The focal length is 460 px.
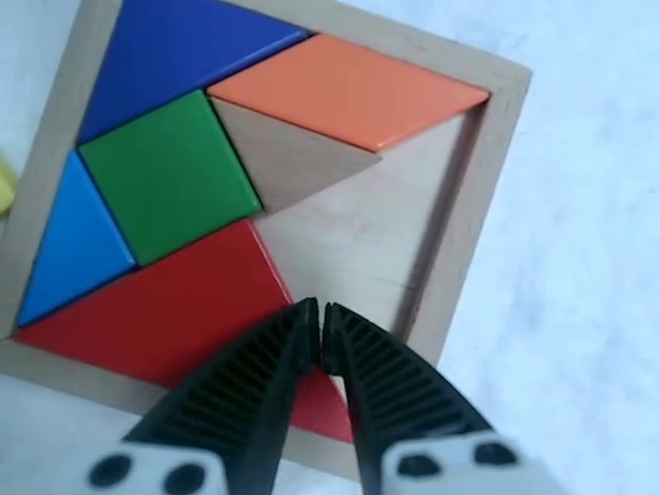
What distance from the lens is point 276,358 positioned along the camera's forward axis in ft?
0.357

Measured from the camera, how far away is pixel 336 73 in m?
0.141

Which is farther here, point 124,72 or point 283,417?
point 124,72

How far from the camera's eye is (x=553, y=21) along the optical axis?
0.482 feet

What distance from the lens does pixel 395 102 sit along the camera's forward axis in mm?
142

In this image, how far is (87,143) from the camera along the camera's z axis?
0.137 m

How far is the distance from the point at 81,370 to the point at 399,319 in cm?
9.5

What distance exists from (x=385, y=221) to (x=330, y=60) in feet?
0.169

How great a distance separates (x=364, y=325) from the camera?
11.8 cm

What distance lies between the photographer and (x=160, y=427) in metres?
0.086

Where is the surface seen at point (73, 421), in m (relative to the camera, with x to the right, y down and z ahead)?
(-0.081, 0.053, 0.143)

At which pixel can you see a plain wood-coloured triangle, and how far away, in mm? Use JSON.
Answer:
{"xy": [290, 159], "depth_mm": 140}

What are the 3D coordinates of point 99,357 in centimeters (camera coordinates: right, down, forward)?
(-7.0, 3.2, 13.6)

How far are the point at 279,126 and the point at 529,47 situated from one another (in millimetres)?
82

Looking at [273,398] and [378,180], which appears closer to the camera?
[273,398]

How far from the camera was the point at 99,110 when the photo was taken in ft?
0.449

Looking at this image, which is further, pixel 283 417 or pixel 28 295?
pixel 28 295

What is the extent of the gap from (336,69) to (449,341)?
3.59 inches
